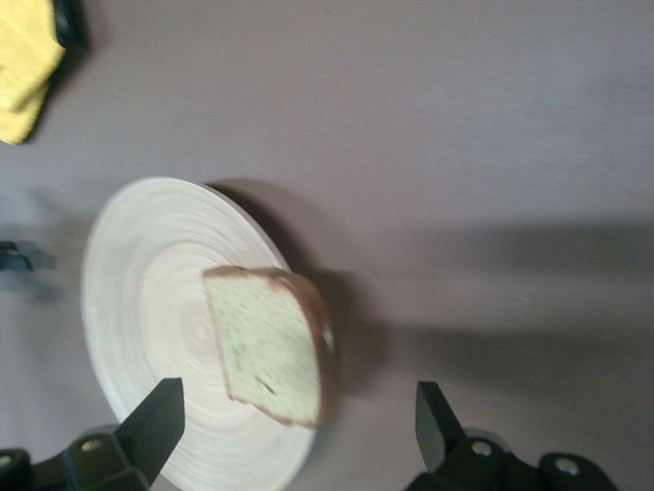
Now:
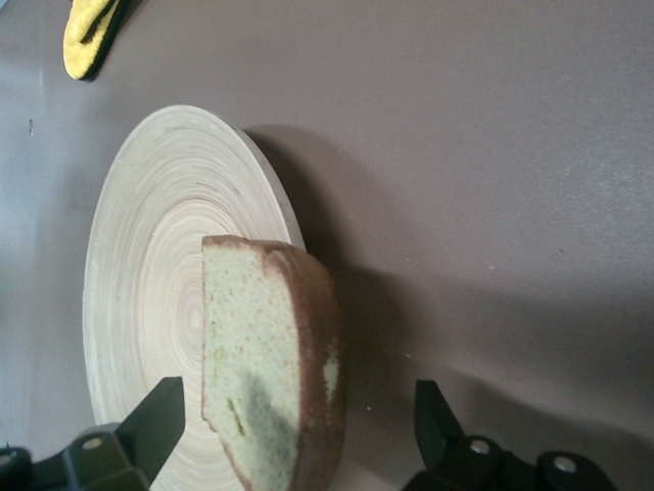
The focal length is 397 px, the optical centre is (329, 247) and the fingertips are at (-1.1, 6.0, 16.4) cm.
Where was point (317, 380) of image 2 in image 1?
[321, 345]
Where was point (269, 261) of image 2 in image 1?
[277, 284]
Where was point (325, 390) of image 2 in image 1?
[326, 350]
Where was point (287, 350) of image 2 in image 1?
[301, 332]
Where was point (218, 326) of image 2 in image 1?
[234, 332]
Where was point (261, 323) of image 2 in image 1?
[278, 322]
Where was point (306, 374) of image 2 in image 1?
[313, 344]
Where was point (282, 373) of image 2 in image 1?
[301, 346]
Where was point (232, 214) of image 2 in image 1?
[220, 250]
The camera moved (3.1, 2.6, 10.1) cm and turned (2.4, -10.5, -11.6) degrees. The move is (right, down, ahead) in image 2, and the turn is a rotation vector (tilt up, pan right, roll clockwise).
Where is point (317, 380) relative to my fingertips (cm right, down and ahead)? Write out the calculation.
In image 1: (321, 345)
Lens distortion: small
With the camera's turn undone = (321, 345) rotated by (-2.4, 10.5, 11.6) degrees = (372, 367)
Parallax in x = 372 − 317 = 55 px
Pixels from centre = 372 − 329 = 43 px
Depth = (focal length × move right − pixels from centre × move ahead) ÷ parallax = (397 × 3.1 − 43 × 10.1) ÷ 55 = (1230.7 − 434.3) ÷ 55 = 796.4 ÷ 55 = 14.5 cm
Right of the camera = (x − centre x) × depth ÷ focal length = (317 − 329) × 14.5 ÷ 397 = -0.4 cm
Down from the camera = (y − centre y) × depth ÷ focal length = (380 − 247) × 14.5 ÷ 397 = 4.9 cm
Offset = (right, down, depth) − fingertips = (-0.4, 4.9, 14.5) − (-1.1, 6.0, 16.4) = (0.7, -1.1, -1.9) cm
Would closing now pinch that exact spot? maybe
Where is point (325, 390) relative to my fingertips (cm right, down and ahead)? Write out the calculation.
In image 1: (326, 350)
Lens distortion: small
With the camera's turn undone = (326, 350) rotated by (-2.4, 10.5, 11.6) degrees = (376, 374)
Parallax in x = 376 − 325 = 51 px
Pixels from centre = 376 − 329 = 47 px
Depth = (focal length × move right − pixels from centre × move ahead) ÷ parallax = (397 × 3.1 − 47 × 10.1) ÷ 51 = (1230.7 − 474.7) ÷ 51 = 756 ÷ 51 = 14.8 cm
Right of the camera = (x − centre x) × depth ÷ focal length = (325 − 329) × 14.8 ÷ 397 = -0.1 cm
Down from the camera = (y − centre y) × depth ÷ focal length = (390 − 247) × 14.8 ÷ 397 = 5.3 cm
Offset = (right, down, depth) − fingertips = (-0.1, 5.3, 14.8) − (-1.1, 6.0, 16.4) = (1.0, -0.7, -1.6) cm
Would closing now pinch that exact spot? yes
